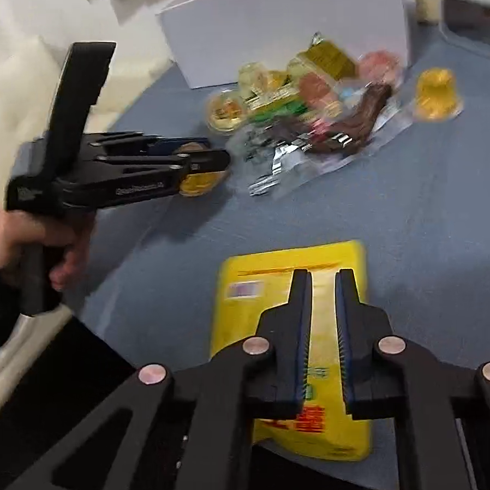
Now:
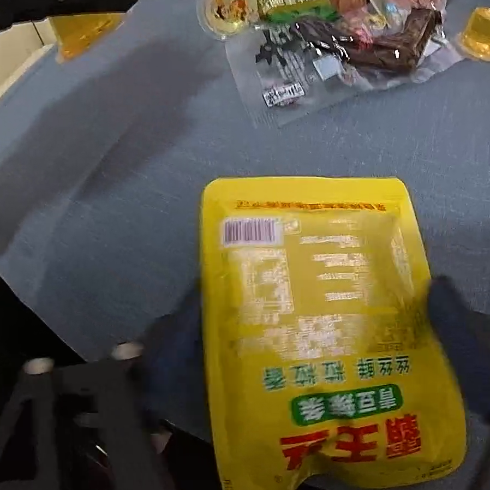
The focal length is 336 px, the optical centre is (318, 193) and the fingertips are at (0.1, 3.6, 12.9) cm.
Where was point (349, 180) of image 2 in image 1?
[308, 248]
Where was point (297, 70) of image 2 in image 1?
[272, 163]
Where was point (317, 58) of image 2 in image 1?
[283, 154]
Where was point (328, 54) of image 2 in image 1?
[291, 149]
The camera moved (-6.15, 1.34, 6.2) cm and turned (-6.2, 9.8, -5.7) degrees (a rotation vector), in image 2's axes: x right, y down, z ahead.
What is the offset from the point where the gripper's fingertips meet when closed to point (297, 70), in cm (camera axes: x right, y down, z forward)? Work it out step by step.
Match in image 1: (272, 163)
Lens distortion: small
Corrected for the turn = (272, 163) rotated by (6.2, -9.8, 5.7) degrees = (215, 116)
Disparity in x = 215 - 297 = -82 px
Pixels from centre = 215 - 318 = -103 px
Depth = (focal length * move right - pixels from centre * move ahead) / disparity = (336 * (-6.15) - (-103) * 6.2) / (-82) = (-2066.4 - (-638.6)) / (-82) = -1427.8 / (-82) = 17.4 cm
Right of the camera: about -1.2 cm
Down from the camera: about -6.7 cm
Offset = (right, down, depth) - fingertips = (-1.2, -6.7, 17.4) - (0.1, 3.6, 12.9) = (-1.3, -10.3, 4.5) cm
Is that point where the fingertips would close? no
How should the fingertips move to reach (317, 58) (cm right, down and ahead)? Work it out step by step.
Match in image 1: (283, 154)
Lens distortion: small
Corrected for the turn = (283, 154) rotated by (6.2, -9.8, 5.7) degrees = (228, 108)
Disparity in x = 228 - 317 = -89 px
Pixels from centre = 228 - 318 = -90 px
Depth = (focal length * move right - pixels from centre * move ahead) / disparity = (336 * (-6.15) - (-90) * 6.2) / (-89) = (-2066.4 - (-558)) / (-89) = -1508.4 / (-89) = 16.9 cm
Right of the camera: about -0.1 cm
Down from the camera: about -7.3 cm
Offset = (right, down, depth) - fingertips = (-0.1, -7.3, 16.9) - (0.1, 3.6, 12.9) = (-0.2, -10.9, 4.0) cm
Is that point where the fingertips would close? no
